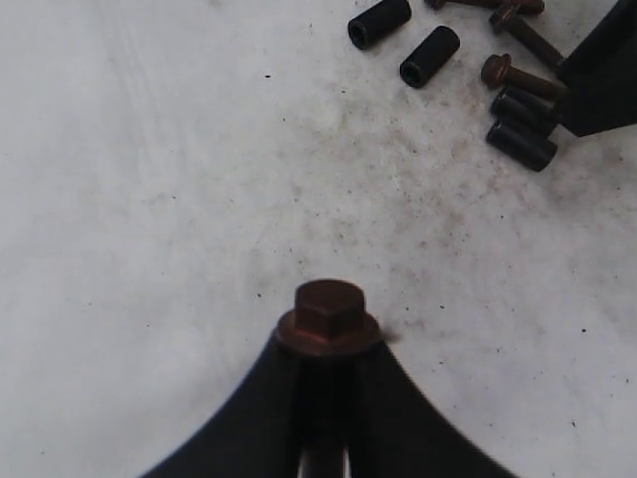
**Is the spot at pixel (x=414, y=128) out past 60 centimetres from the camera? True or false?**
false

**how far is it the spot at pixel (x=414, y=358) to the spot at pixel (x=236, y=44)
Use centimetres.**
19.2 centimetres

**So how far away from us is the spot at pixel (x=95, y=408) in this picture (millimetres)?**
242 millimetres

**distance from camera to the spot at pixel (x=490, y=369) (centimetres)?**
27.3 centimetres

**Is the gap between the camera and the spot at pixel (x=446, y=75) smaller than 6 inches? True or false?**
false

